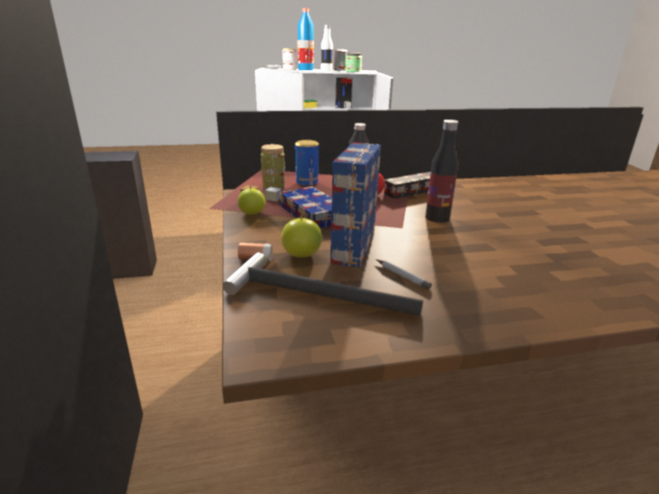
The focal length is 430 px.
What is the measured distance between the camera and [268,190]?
3.717 ft

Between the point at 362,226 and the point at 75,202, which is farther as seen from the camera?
the point at 75,202

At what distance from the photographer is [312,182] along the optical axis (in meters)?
1.25

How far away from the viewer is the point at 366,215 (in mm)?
807

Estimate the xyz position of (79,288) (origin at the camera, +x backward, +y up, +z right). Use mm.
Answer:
(-1006, -97, -582)

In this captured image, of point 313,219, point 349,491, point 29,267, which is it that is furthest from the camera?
point 349,491

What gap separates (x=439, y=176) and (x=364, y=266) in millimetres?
315

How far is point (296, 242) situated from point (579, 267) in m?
0.55

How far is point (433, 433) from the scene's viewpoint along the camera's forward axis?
57.38 inches

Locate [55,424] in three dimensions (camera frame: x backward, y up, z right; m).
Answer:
(-0.831, -0.342, -0.527)

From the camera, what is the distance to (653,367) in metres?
1.78

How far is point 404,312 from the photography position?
679 millimetres

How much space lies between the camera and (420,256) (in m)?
0.87

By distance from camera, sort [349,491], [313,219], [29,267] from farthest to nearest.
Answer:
[349,491] > [313,219] > [29,267]

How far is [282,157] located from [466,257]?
0.57m

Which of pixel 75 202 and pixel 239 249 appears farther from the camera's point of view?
pixel 75 202

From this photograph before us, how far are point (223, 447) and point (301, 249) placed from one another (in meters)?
0.91

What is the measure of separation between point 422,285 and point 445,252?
6.49 inches

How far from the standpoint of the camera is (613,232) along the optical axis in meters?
1.00

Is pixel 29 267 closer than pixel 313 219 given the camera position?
Yes

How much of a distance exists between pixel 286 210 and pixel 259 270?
356 mm

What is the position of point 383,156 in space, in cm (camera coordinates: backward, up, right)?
(-165.9, 34.6, 20.7)

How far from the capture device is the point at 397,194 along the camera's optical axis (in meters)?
1.18
